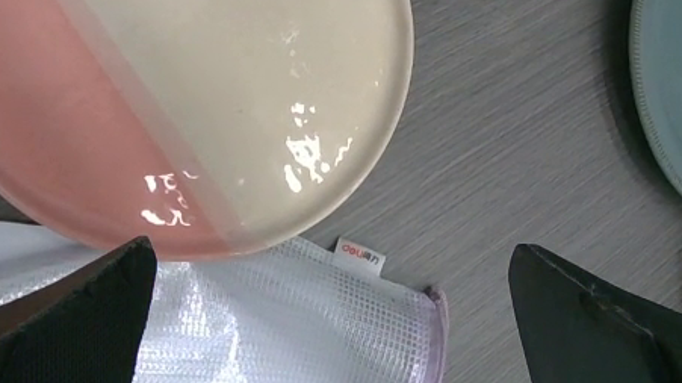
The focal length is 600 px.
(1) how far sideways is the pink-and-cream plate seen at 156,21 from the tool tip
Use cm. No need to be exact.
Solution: 8 cm left.
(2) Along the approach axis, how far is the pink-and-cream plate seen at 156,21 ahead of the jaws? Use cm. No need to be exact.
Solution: 14 cm.
